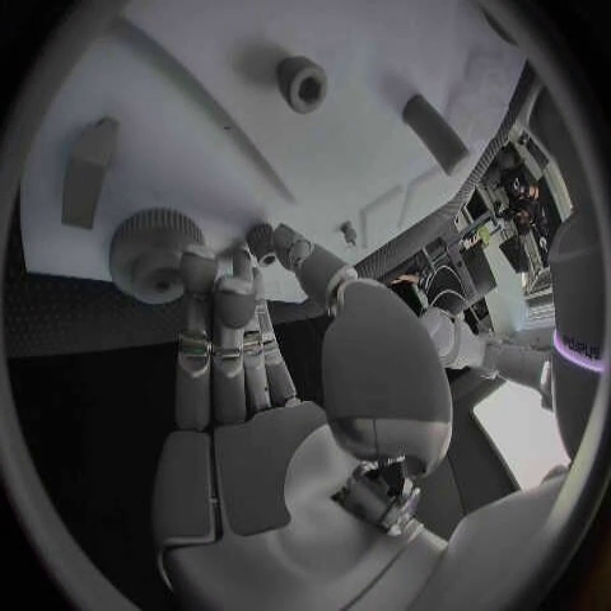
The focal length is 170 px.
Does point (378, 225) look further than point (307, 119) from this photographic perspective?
Yes

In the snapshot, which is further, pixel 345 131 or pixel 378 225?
pixel 378 225

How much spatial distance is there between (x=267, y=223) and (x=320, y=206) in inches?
1.75

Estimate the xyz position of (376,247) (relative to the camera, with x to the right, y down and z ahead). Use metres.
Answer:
(0.141, -0.084, 0.294)

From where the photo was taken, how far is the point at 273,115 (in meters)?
0.054

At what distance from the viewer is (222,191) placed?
8.2cm

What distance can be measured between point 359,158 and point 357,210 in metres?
0.069

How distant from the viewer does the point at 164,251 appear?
2.81 inches

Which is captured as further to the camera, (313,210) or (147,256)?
(313,210)

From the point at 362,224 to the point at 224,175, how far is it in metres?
0.163

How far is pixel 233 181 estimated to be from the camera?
0.080 metres

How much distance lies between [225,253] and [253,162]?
67mm

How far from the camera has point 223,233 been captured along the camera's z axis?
0.108 metres

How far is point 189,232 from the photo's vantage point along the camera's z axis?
0.080 meters

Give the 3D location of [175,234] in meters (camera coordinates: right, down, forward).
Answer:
(-0.065, -0.029, 0.072)

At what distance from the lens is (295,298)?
338mm

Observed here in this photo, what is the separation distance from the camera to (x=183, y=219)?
7.8cm
